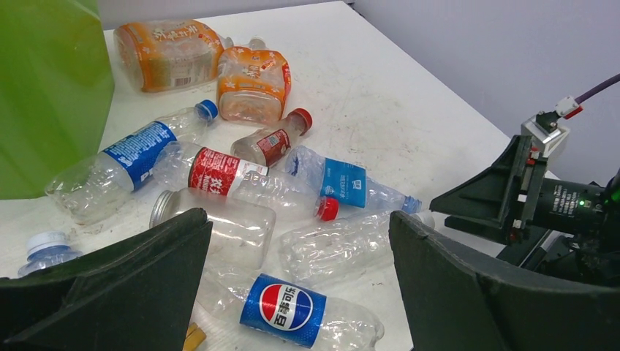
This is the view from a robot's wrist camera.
Distance from the fingertips to the bottle at <89, 190>: 300 millimeters.
Measured at the fingertips, my distance to the label at <285, 307> is 193 millimeters.
